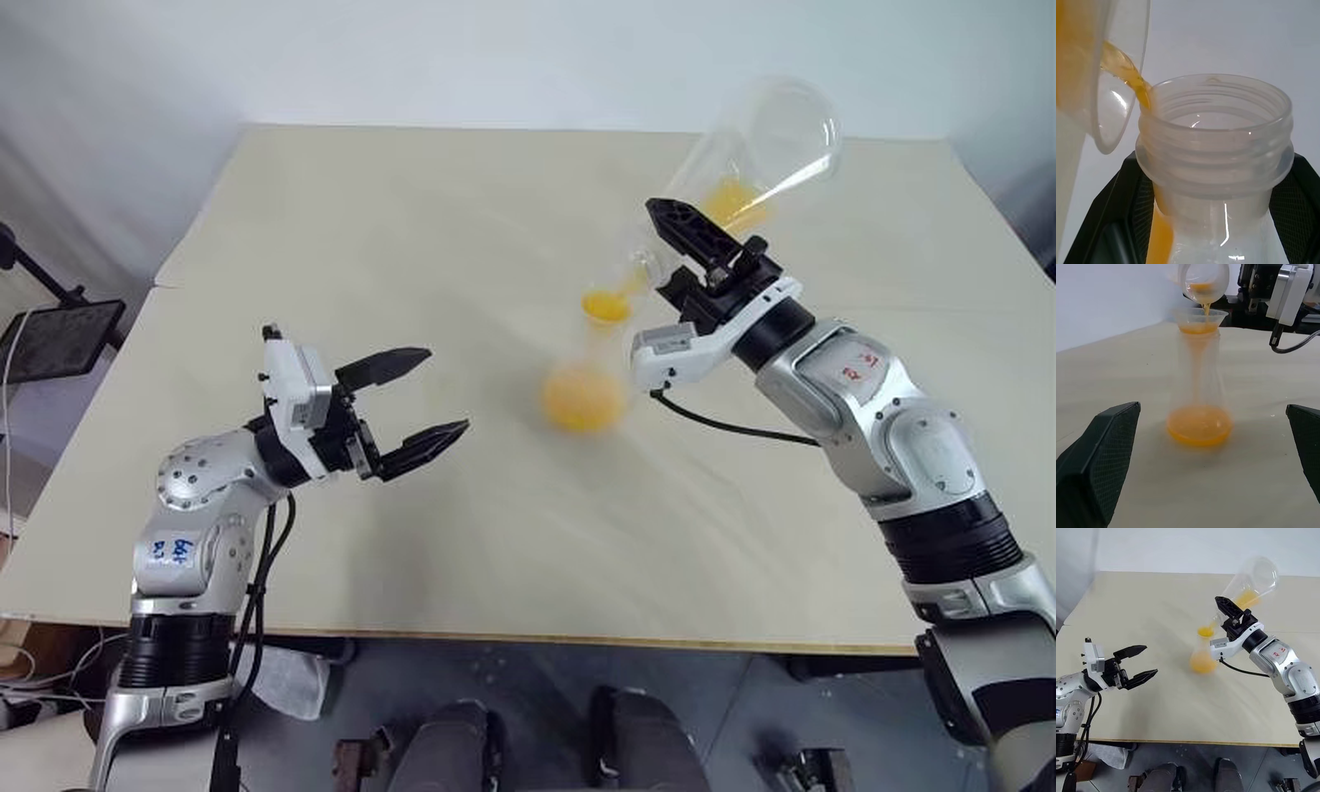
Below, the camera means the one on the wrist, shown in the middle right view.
> pixel column 1125, row 416 further than 16 cm from cam
no
> Estimate the distance between the camera and pixel column 1121, row 443. Roughly is fine.
~8 cm
> I need to know which of pixel column 1207, row 445 and pixel column 1306, row 421 is farther from the camera.
pixel column 1207, row 445
> Which is nearer to us in this shot, pixel column 1297, row 442 or pixel column 1259, row 291?
pixel column 1297, row 442
> Q: distance between pixel column 1297, row 442 and pixel column 1207, row 445? Roughly is fine.
~18 cm
